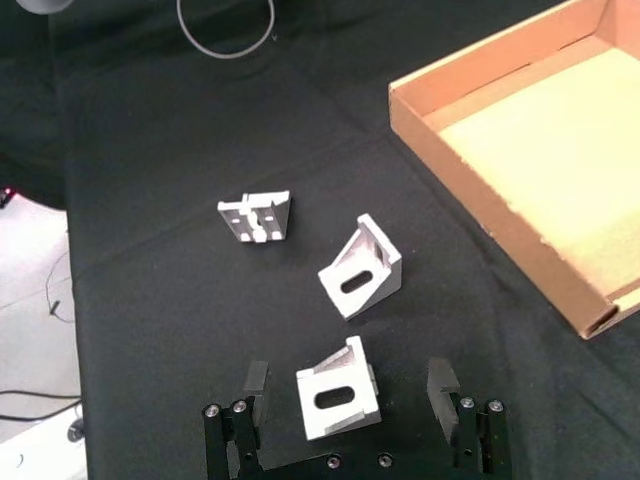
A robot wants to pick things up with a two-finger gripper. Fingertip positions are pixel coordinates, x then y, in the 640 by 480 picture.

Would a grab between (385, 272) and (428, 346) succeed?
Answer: No

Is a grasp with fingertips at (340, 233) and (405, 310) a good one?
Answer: Yes

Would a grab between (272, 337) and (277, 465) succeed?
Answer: No

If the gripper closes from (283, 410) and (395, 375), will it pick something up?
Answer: Yes

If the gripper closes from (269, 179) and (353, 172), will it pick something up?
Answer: No

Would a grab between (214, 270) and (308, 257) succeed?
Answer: No

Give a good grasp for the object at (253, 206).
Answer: [[212, 229], [311, 223]]

